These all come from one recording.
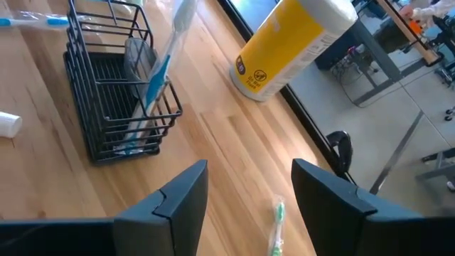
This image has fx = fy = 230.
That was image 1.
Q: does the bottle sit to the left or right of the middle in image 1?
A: right
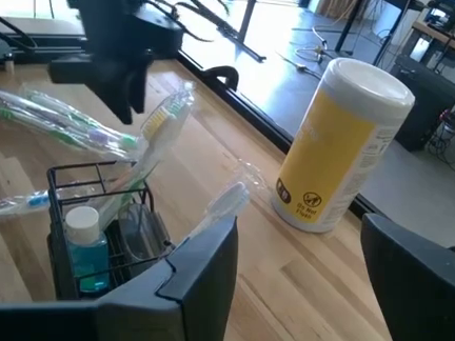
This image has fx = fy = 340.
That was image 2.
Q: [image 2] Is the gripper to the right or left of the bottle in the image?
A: right
